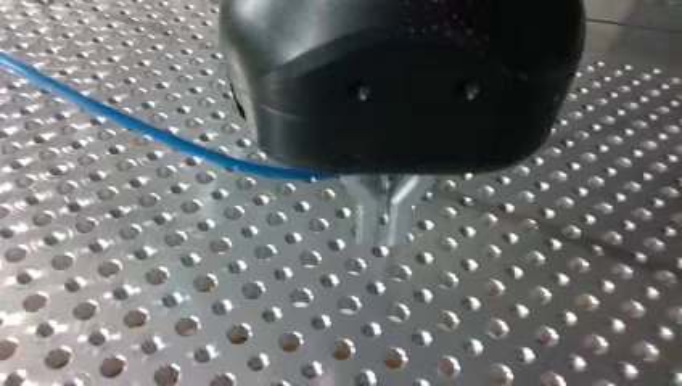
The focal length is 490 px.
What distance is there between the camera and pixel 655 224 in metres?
0.244

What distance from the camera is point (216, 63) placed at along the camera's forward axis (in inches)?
12.31

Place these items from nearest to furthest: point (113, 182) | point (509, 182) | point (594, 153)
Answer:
point (113, 182) → point (509, 182) → point (594, 153)

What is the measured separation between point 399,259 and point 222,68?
7.06 inches

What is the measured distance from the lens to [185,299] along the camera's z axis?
19.6 centimetres

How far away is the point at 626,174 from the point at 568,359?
0.417 feet

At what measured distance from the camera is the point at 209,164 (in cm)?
24.9

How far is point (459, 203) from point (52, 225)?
18.7 cm

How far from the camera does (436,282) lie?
0.211 meters

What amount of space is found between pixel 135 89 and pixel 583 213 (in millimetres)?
256

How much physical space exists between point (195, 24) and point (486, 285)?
26.8cm

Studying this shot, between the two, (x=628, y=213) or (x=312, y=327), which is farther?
(x=628, y=213)

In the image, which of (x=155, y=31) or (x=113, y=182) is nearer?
(x=113, y=182)

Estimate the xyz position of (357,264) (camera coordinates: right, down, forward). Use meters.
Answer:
(0.006, 0.027, 0.214)

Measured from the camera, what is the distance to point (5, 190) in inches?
8.92

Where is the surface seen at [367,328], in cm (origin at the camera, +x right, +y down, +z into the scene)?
(0.9, 5.0, 19.3)

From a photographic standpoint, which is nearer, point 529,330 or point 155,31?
point 529,330

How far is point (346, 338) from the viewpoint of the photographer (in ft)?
0.624

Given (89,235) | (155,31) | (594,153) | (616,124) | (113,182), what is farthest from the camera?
(155,31)

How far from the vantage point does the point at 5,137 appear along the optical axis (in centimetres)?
25.1

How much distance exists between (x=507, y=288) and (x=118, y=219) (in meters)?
0.175

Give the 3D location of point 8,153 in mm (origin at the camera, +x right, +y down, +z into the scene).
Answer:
(-167, -25, 243)

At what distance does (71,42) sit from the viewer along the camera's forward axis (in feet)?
1.043
